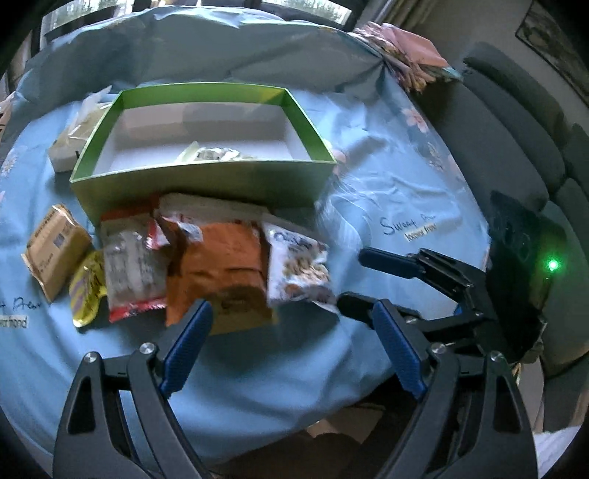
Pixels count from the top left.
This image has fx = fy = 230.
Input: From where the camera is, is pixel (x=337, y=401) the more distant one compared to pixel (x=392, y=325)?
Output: yes
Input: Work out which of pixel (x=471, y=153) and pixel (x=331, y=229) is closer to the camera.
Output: pixel (x=331, y=229)
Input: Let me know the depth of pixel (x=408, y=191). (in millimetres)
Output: about 386 mm
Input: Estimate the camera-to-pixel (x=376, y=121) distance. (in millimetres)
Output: about 537 mm
